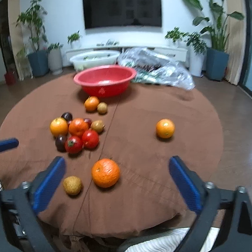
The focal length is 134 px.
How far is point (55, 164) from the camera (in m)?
0.096
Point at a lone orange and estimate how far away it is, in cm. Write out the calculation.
Location: (165, 128)
Edges: (165, 118), (165, 139)
Size in the image = 139 - 118 = 21 px
True size: about 3.9 cm
Distance from the camera = focal length * true size / size in the image = 134 * 3.9 / 21 = 24.9 cm
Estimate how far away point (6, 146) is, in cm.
15.7
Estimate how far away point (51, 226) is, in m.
0.124
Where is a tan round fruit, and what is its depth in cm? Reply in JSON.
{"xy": [72, 185], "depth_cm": 15.9}
